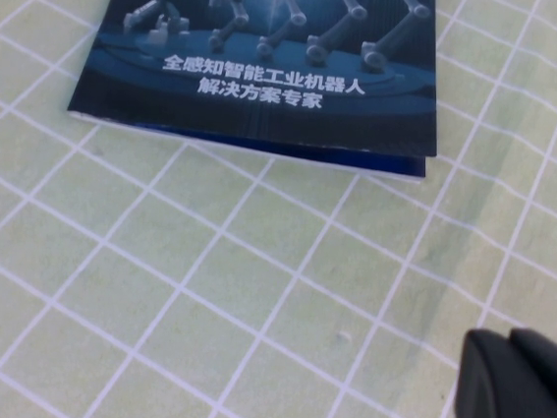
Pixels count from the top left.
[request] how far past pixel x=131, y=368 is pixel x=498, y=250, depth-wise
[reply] 6.2 cm.
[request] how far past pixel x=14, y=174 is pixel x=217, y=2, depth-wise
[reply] 6.9 cm.
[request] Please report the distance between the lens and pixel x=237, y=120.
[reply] 34.5 cm.
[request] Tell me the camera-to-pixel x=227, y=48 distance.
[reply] 37.1 cm.
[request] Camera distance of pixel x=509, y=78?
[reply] 41.2 cm.
